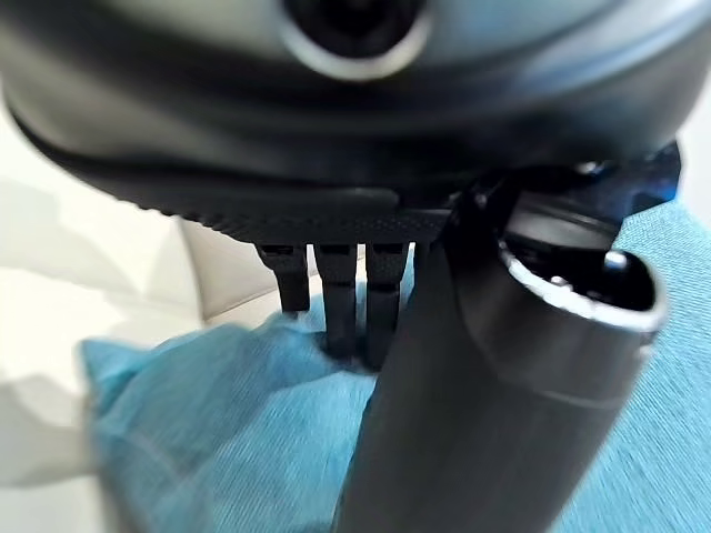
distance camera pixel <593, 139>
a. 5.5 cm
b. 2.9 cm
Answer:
a. 5.5 cm
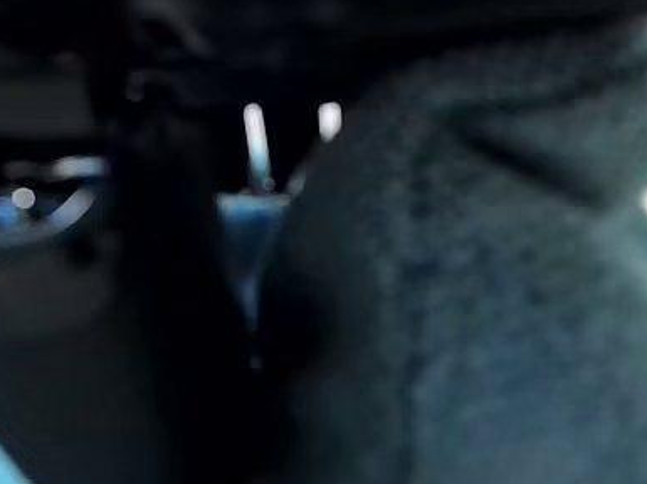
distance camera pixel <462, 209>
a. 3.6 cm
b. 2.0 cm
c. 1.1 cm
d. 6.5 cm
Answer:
d. 6.5 cm
